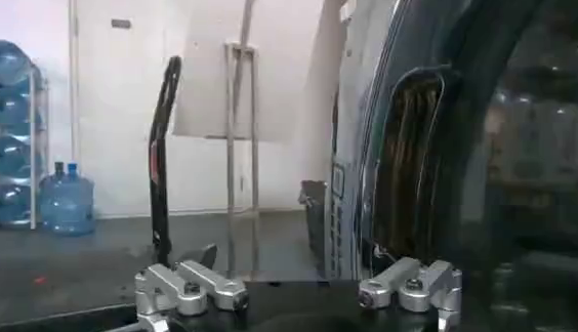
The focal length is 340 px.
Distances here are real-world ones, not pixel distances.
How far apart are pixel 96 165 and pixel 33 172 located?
0.50 m

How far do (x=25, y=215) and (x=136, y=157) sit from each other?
0.98 metres

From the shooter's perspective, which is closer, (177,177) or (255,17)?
(255,17)

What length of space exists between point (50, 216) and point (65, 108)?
0.99 m

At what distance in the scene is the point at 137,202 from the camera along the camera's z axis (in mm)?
3158

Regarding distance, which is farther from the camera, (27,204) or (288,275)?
(27,204)

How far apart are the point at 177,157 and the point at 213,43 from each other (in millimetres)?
2117

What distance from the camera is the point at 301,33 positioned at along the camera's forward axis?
1.40 m

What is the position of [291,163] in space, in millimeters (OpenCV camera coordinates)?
(23, -26, 3505)

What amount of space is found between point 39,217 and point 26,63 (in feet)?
3.94

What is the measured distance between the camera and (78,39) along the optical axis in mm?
2916

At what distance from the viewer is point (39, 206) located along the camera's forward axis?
8.409 feet

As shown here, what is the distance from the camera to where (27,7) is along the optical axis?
278.4 centimetres

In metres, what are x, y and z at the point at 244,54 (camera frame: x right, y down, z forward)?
(-0.176, -0.436, 1.331)

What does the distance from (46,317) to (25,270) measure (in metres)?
0.42

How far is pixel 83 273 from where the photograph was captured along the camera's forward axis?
110.3cm

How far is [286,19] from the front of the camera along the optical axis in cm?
135.2

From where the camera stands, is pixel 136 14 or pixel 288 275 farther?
pixel 136 14

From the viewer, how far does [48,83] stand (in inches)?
111.97

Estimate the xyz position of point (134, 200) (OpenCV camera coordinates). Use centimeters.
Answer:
(-146.1, 32.4, 314.9)

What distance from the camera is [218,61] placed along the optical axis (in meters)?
1.29
